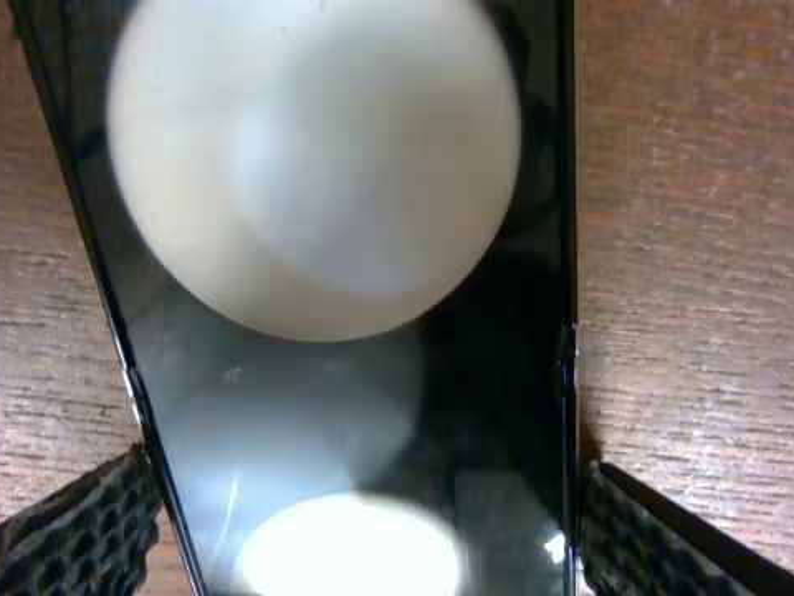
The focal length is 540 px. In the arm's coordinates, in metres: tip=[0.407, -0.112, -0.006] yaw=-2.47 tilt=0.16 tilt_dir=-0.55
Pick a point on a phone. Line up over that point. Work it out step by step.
Phone: pixel (366, 457)
Spot straight below the gripper: (371, 487)
Offset right in the image ≈ -0.001 m
Offset up in the image ≈ 0.006 m
Image right, in the arm's axes = (cos(yaw), sin(yaw)) = (cos(-2.47), sin(-2.47)) = (-0.783, -0.622)
Image up, in the arm's axes = (-sin(yaw), cos(yaw)) = (0.622, -0.783)
Move = offset right · image right + offset up · image up = -0.001 · (-0.783, -0.622) + 0.006 · (0.622, -0.783) = (0.005, -0.004) m
Target = tip + move = (0.407, -0.112) + (0.005, -0.004) = (0.412, -0.116) m
Length of the move = √(0.005² + (-0.004)²) = 0.006 m
Lined up before the move (within 0.02 m)? 0.006 < 0.02, so yes
